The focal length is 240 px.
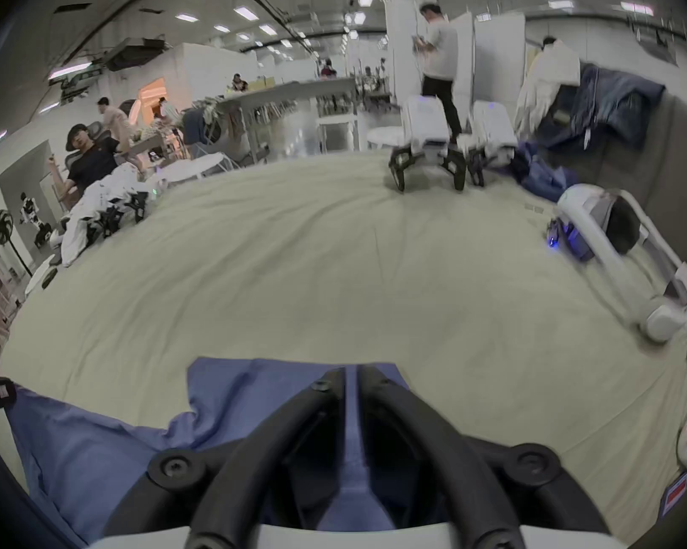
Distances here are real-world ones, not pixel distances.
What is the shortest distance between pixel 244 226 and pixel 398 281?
0.928 ft

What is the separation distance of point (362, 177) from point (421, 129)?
16.4 centimetres

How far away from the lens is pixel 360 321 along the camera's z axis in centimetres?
23.2

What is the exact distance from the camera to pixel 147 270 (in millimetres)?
341

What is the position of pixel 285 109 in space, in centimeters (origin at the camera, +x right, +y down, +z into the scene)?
(-147.9, -405.6, 493.9)

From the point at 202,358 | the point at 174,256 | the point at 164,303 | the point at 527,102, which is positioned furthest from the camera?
the point at 527,102

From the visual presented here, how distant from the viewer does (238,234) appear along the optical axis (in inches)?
14.87

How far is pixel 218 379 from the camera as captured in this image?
7.09 inches

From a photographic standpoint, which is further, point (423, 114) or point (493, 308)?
point (423, 114)

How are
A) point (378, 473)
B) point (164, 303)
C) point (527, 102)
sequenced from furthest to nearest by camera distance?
1. point (527, 102)
2. point (164, 303)
3. point (378, 473)

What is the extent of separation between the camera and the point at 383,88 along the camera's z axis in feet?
15.561

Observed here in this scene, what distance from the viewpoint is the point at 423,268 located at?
27.5 cm

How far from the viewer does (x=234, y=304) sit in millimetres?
265

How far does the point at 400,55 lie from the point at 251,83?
3872 mm

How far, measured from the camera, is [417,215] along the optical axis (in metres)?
0.359

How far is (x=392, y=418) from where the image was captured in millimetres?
69

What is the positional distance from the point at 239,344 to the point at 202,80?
7.335 meters

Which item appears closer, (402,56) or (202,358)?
(202,358)

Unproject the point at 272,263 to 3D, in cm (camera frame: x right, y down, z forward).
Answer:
(-9.4, -1.4, 31.1)

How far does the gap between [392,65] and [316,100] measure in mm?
2105

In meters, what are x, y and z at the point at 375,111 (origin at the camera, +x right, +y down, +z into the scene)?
(0.678, -3.590, 4.483)

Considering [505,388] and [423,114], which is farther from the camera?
[423,114]

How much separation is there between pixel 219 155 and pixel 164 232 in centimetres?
82.9
